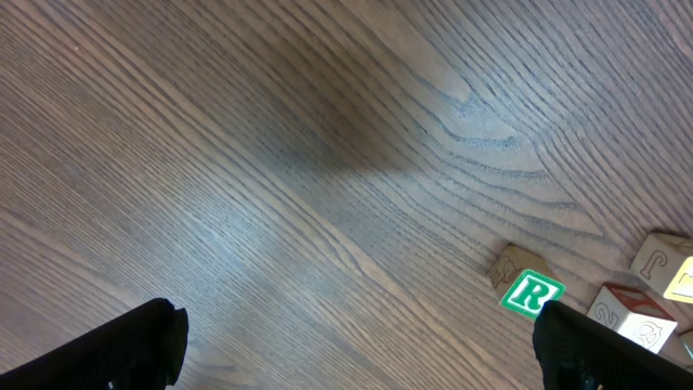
Left/right offset of the cube seen at <624, 309> with respect to the end effector? In centimetres, please. Roughly is fine. Use a full sentence.
Answer:
Centering the tool tip on the cube seen at <624, 309> calls for a sideways translation of 18 centimetres to the right.
how much further forward from the jaw tips to the cube seen at <624, 309>
In centimetres, please. Roughly is fine. Use a full sentence.
Answer:
In the pointing direction, the distance still to close between the jaws and the cube seen at <624, 309> is 10 centimetres.
